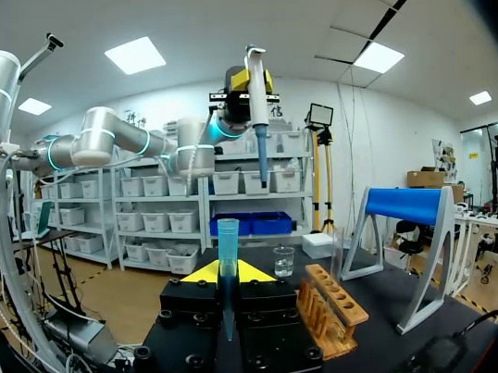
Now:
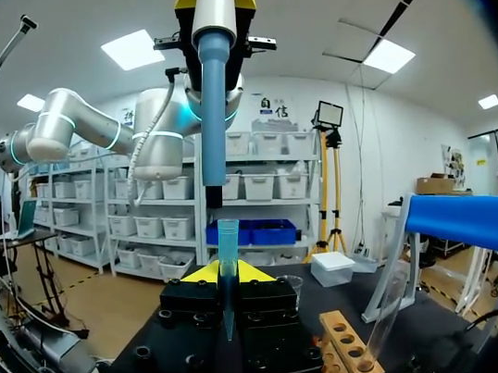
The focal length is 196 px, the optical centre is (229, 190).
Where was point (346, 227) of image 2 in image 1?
[338, 217]
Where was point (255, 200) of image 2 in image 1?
[253, 194]
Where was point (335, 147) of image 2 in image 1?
[326, 144]
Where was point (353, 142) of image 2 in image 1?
[344, 139]
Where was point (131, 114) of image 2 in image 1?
[137, 117]
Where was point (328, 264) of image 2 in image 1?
[314, 240]
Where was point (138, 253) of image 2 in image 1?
[146, 247]
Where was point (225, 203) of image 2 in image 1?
[226, 197]
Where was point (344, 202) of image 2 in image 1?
[336, 194]
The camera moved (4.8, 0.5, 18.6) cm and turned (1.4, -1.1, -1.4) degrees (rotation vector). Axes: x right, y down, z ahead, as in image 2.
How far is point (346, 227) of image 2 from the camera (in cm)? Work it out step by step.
In image 1: (338, 217)
Lens distortion: too large to triangulate
Depth by eye ≈ 222.6 cm
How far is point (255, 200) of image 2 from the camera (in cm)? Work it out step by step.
In image 1: (253, 194)
Lens distortion: small
Without the rotation = (253, 194) rotated by (-1.4, 1.1, 1.4) degrees = (257, 199)
Disparity in x = 257 − 255 = 2 px, too small to triangulate
Depth by eye ≈ 177.2 cm
